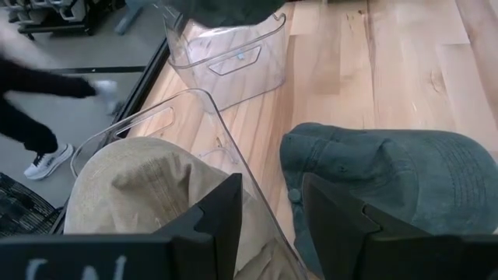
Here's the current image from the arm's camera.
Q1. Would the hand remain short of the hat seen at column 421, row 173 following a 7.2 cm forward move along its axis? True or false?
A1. True.

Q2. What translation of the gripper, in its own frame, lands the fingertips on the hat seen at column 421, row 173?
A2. 15.6 cm to the right, 5.7 cm down and 12.3 cm forward.

